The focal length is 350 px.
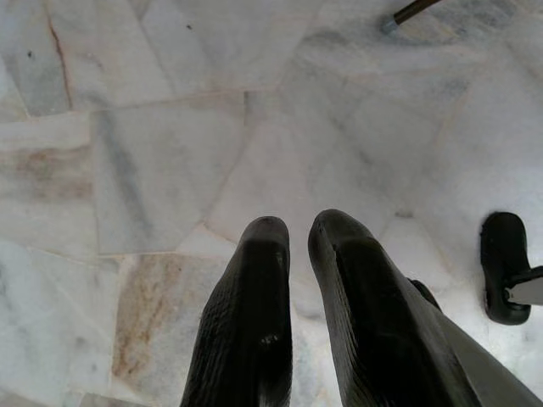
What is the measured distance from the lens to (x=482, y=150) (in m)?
0.635

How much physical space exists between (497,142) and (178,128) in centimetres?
62.6

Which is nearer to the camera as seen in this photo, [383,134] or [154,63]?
[383,134]

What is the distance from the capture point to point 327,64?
68.5cm

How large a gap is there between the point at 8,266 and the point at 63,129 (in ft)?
1.140

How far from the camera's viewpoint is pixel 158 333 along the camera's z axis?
2.396ft

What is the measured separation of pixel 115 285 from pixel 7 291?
0.936 ft

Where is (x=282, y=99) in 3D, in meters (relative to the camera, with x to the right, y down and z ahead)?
(0.014, -0.214, 0.696)

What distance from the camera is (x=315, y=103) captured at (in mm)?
686

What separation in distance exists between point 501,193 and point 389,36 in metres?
0.365

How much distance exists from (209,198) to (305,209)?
0.200 m

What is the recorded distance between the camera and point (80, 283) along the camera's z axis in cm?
76.4

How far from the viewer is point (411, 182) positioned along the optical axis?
652 millimetres

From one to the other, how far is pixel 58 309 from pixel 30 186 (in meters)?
0.290

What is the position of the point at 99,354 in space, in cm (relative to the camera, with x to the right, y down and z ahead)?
(-38.6, 32.7, 75.3)

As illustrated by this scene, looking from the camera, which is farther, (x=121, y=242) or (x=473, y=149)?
(x=121, y=242)

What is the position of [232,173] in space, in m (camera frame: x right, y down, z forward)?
(-0.087, -0.065, 0.708)

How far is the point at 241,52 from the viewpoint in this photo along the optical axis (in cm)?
71.3

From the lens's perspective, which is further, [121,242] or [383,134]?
[121,242]

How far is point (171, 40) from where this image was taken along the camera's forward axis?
29.39 inches

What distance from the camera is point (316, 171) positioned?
2.234ft
